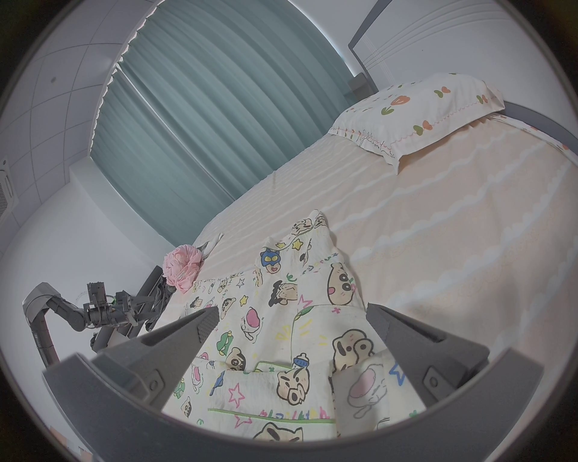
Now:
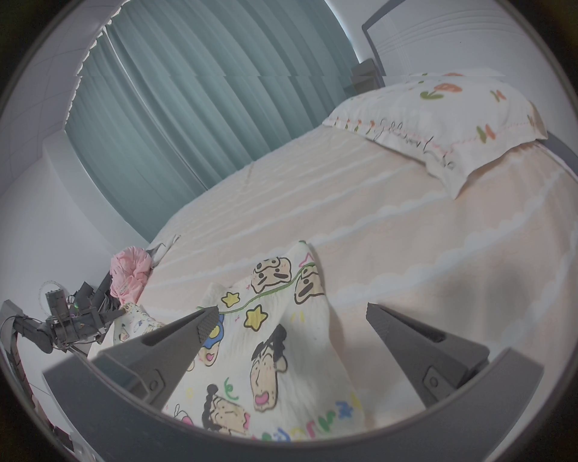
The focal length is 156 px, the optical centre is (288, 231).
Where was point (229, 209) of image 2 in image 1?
[264, 207]
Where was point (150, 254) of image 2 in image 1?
[200, 249]
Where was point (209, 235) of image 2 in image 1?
[252, 225]
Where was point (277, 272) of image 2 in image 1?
[303, 225]
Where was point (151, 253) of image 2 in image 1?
[200, 249]
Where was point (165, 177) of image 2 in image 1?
[196, 192]
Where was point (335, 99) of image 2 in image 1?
[338, 107]
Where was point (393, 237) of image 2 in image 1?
[359, 199]
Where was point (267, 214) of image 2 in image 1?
[294, 204]
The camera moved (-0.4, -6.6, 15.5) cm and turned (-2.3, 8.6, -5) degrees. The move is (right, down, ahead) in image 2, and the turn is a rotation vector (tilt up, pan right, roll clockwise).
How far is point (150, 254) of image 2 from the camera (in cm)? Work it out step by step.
Same point in image 1: (200, 249)
Lens distortion: too large to triangulate
Estimated depth ≈ 49.6 cm
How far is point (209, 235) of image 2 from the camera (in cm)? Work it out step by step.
Same point in image 1: (252, 225)
Lens distortion: too large to triangulate
Estimated depth ≈ 37.4 cm
